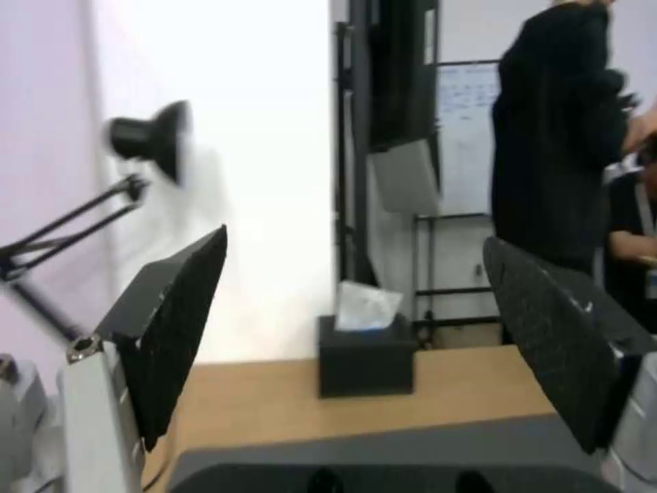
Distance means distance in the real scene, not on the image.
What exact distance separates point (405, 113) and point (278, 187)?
32.3 centimetres

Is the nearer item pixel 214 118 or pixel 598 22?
pixel 214 118

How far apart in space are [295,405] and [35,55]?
0.778 m

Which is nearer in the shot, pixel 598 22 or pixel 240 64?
pixel 240 64

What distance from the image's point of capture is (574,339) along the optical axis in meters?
0.086

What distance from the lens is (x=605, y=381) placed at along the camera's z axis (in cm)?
7.8

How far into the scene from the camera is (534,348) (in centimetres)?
10.1

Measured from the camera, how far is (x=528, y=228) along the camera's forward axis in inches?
48.74

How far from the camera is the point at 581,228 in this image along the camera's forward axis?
1134 millimetres

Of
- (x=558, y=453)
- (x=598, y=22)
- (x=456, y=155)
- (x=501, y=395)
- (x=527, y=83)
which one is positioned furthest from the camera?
(x=456, y=155)

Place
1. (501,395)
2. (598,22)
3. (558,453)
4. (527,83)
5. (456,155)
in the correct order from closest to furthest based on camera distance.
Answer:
1. (558,453)
2. (501,395)
3. (598,22)
4. (527,83)
5. (456,155)

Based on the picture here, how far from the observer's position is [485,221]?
2.950 metres

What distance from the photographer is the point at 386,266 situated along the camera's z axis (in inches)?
122.95

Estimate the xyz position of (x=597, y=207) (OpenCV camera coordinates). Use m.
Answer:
(0.925, -0.104, 1.132)

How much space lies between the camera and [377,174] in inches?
85.44

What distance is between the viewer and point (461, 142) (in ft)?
9.255

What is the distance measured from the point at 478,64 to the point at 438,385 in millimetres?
2645

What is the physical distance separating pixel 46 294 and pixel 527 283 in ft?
3.160

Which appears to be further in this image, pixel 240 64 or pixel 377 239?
pixel 377 239

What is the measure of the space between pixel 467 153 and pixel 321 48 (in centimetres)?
242.0

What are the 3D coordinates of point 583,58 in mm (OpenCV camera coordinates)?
(799, -441, 1030)

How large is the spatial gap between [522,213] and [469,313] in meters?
1.982

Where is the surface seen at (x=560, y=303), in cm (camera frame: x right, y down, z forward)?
(6.4, 1.2, 9.1)
